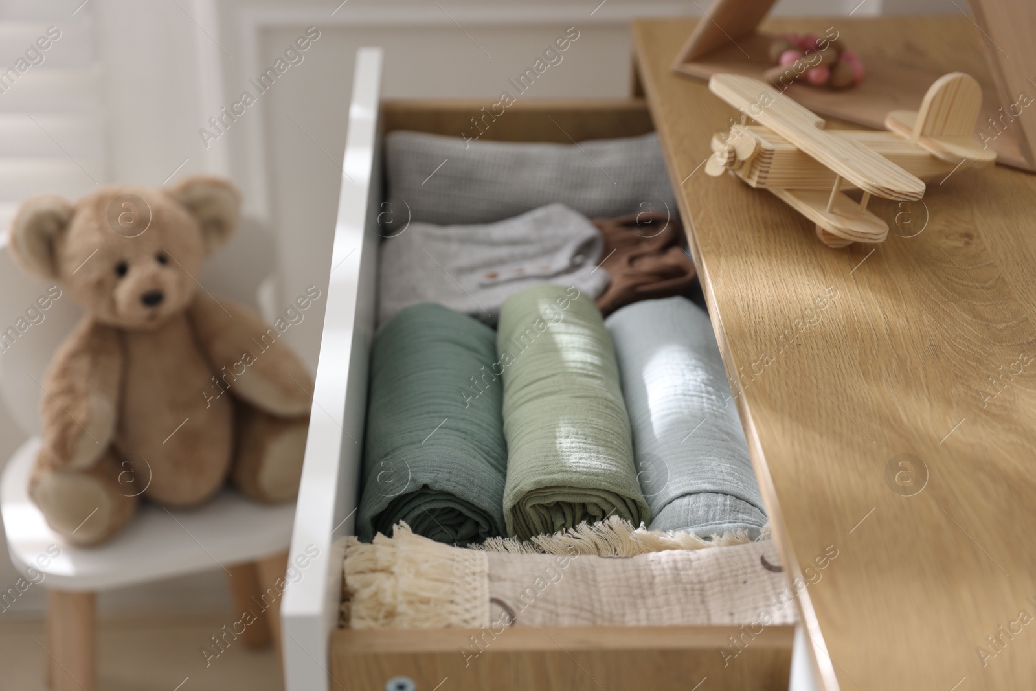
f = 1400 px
- The wooden toy biplane — real length?
[A] 0.21 metres
[B] 0.33 metres
[C] 0.50 metres
- A
- What does the teddy bear measure across?
[A] 0.12 metres
[B] 0.24 metres
- B
- How far back from the lens is the folded beige linen garment?
[A] 0.58 metres
[B] 0.91 metres
[C] 1.44 metres
[D] 0.37 metres
- B
- I'm about to grab the brown knitted clothing. How wide is it?
[A] 0.03 metres
[B] 0.21 metres
[C] 0.06 metres
[D] 0.11 metres
- D
- How long do you think the folded gray knit blanket at pixel x=520, y=178 is?
[A] 0.28 metres
[B] 0.59 metres
[C] 0.06 metres
[D] 0.13 metres
- A
- In the real world, how long is the folded beige linen garment?
[A] 0.29 metres
[B] 0.45 metres
- A
